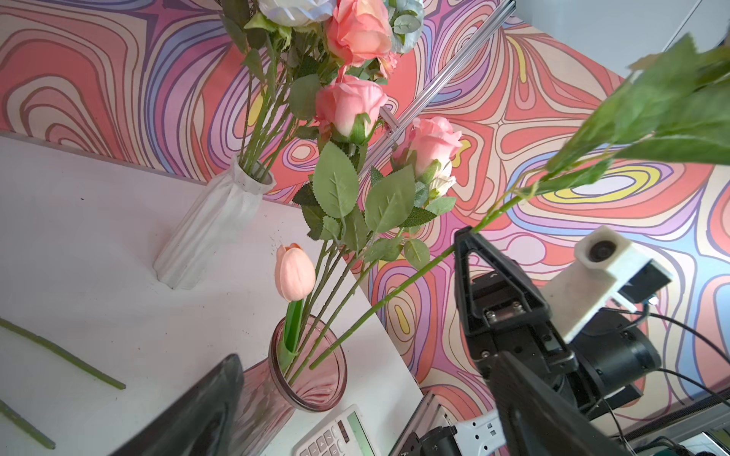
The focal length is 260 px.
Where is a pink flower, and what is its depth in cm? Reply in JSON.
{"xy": [358, 27], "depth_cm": 22.9}
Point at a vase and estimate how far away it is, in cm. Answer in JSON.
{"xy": [224, 209], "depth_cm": 37.2}
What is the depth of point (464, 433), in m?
0.464
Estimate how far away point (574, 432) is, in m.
0.059
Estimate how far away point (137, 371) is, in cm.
33.0
